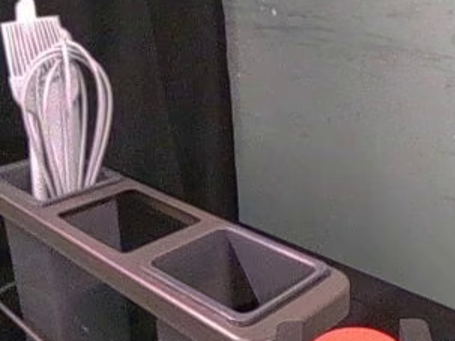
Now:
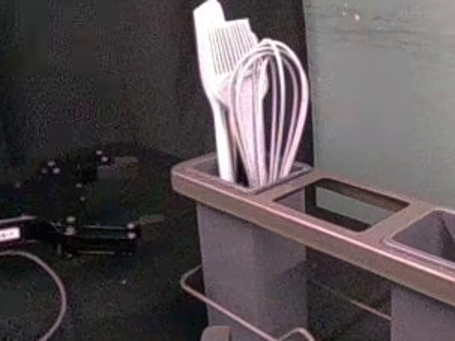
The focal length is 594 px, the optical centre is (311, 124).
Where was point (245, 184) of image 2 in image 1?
[57, 193]
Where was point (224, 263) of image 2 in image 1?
[29, 279]
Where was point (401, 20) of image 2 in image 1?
[317, 17]
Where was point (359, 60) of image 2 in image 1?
[277, 58]
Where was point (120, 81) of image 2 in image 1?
hidden
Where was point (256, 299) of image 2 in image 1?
[57, 319]
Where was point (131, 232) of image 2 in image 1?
out of view
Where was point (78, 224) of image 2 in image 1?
out of view
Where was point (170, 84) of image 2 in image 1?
hidden
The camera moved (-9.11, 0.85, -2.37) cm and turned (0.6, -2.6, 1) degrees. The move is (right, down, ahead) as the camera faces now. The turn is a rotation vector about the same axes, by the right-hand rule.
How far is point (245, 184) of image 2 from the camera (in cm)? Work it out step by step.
Match in image 1: (57, 193)
Lens distortion: small
Without the rotation = (57, 193) rotated by (-0.6, 2.6, -1) degrees = (89, 202)
Disparity in x = 89 - 245 = -156 px
Pixels from centre = 89 - 311 = -222 px
Depth = (focal length * move right - pixels from centre * move ahead) / disparity = (594 * (-9.11) - (-222) * (-2.37)) / (-156) = (-5411.34 - 526.14) / (-156) = -5937.48 / (-156) = 38.1 cm
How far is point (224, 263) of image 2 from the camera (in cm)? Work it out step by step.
Match in image 1: (29, 279)
Lens distortion: small
Without the rotation = (29, 279) rotated by (-0.6, 2.6, -1) degrees = (63, 287)
Disparity in x = 63 - 224 = -161 px
Pixels from centre = 63 - 311 = -248 px
Depth = (focal length * move right - pixels from centre * move ahead) / disparity = (594 * (-9.11) - (-248) * (-2.37)) / (-161) = (-5411.34 - 587.76) / (-161) = -5999.1 / (-161) = 37.3 cm
